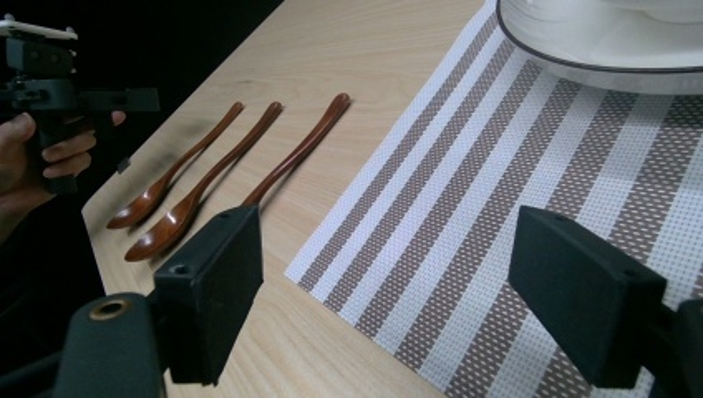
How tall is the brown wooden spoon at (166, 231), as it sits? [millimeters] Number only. 16
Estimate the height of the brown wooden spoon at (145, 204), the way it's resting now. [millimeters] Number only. 16
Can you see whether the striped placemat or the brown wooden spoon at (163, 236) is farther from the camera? brown wooden spoon
